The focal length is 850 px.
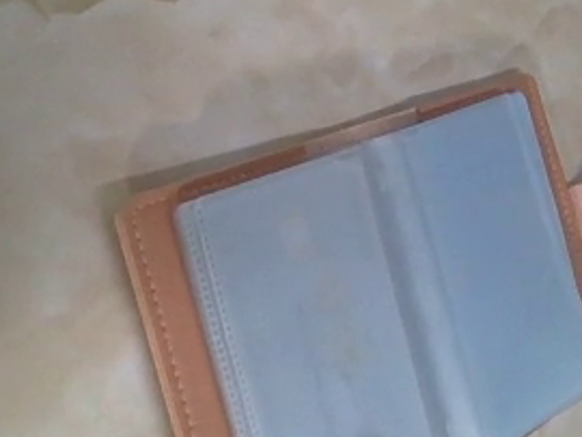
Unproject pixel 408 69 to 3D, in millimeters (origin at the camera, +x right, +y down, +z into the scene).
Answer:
(35, -44, 253)

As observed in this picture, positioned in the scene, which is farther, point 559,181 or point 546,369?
point 559,181

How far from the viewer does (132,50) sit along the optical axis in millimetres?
197

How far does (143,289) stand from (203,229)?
0.065 feet

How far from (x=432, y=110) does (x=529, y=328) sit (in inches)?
2.79

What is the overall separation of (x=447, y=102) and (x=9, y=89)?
0.135 m

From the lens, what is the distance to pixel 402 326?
0.231m

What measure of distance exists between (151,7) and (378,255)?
0.285 ft

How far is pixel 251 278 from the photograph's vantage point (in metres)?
0.203

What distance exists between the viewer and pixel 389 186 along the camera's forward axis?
231mm

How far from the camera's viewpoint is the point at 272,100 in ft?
0.726

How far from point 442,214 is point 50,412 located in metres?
0.121

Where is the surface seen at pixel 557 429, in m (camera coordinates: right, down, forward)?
(0.084, 0.067, 0.280)

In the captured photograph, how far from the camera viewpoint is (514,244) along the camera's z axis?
261mm

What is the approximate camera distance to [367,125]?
240 millimetres

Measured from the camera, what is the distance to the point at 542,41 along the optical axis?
0.963 feet

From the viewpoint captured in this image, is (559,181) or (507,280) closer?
(507,280)

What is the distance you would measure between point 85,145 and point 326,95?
0.242 ft

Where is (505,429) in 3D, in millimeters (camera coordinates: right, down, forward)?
(60, 60, 250)

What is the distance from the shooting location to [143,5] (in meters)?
0.199
